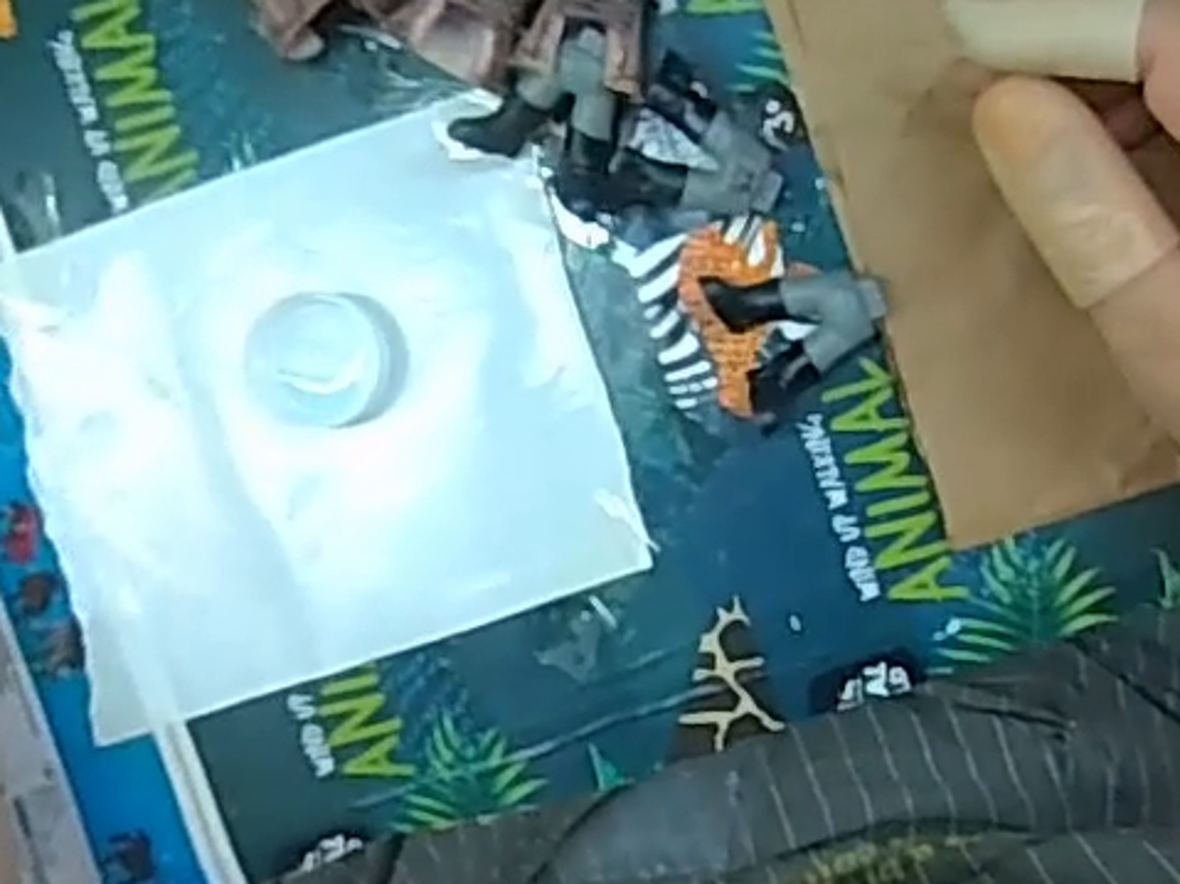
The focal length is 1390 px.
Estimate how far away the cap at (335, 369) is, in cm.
33.0
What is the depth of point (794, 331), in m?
0.317
